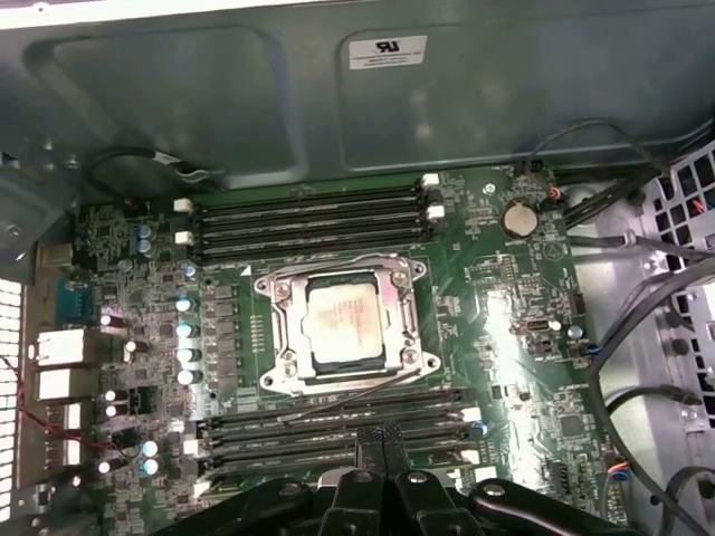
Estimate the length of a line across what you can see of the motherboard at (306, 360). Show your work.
Actual size ~ 28.6 cm
Opposite edges: (97, 379), (587, 335)
Size in pixels = sqrt((587 - 97)**2 + (379 - 335)**2) = 492 px
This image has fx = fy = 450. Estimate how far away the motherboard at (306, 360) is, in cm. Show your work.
Distance from the camera = focal length * actual size / size in pixels = 450 * 28.6 / 492 = 26.2 cm
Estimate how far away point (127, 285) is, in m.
0.264
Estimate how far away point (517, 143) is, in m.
0.263
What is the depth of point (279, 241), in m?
0.270
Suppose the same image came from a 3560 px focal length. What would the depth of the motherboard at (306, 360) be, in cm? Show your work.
Distance from the camera = focal length * actual size / size in pixels = 3560 * 28.6 / 492 = 206.9 cm
